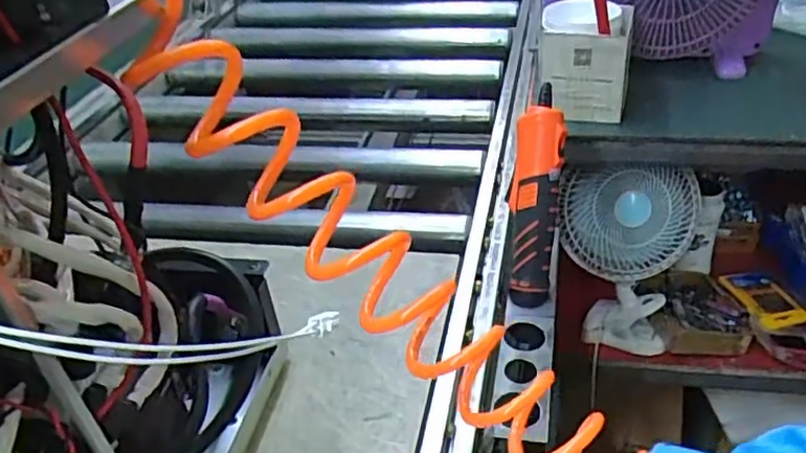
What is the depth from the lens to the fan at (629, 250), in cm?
102.9
